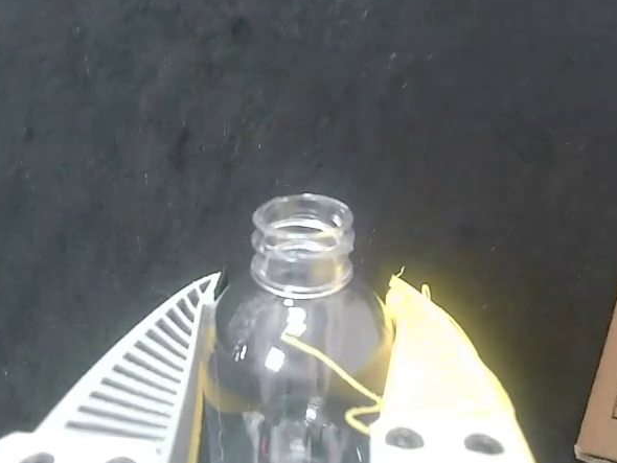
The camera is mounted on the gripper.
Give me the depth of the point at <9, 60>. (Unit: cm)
18.8 centimeters

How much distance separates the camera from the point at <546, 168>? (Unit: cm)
20.5 centimeters

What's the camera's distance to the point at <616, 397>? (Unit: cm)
17.2 centimeters

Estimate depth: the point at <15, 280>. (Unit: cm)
17.0 centimeters

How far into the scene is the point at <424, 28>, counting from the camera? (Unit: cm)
21.5 centimeters

